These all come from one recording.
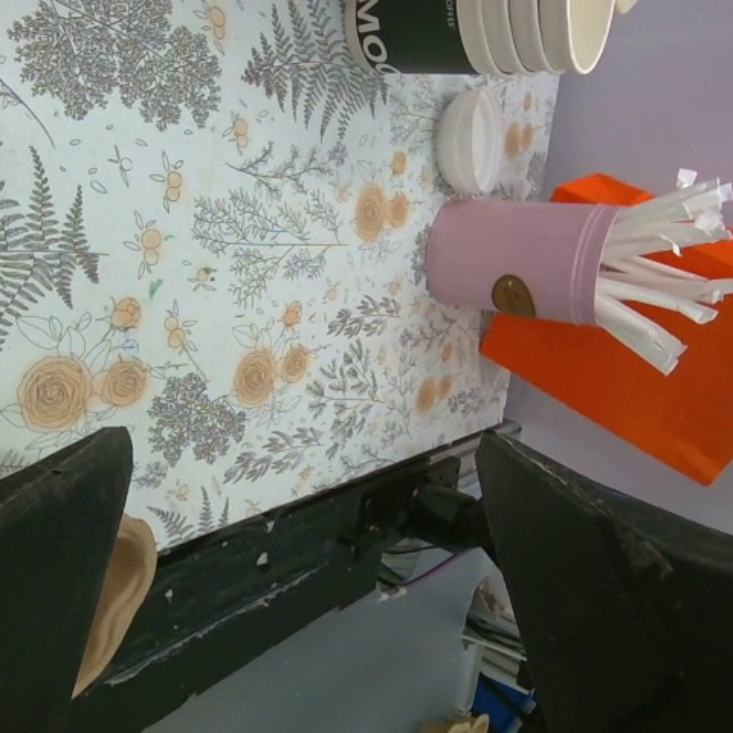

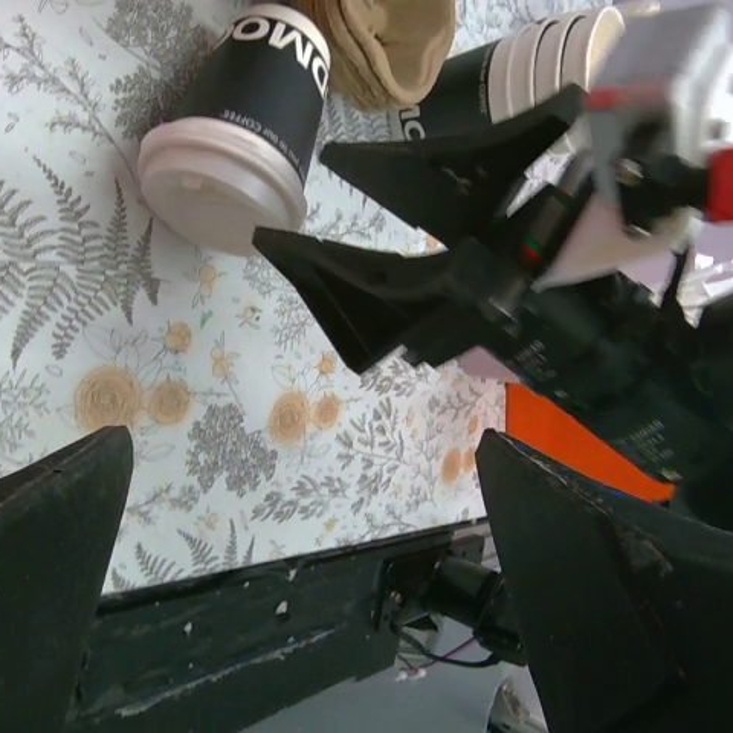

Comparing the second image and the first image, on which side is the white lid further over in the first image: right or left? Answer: right
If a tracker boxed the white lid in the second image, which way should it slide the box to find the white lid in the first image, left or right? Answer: right
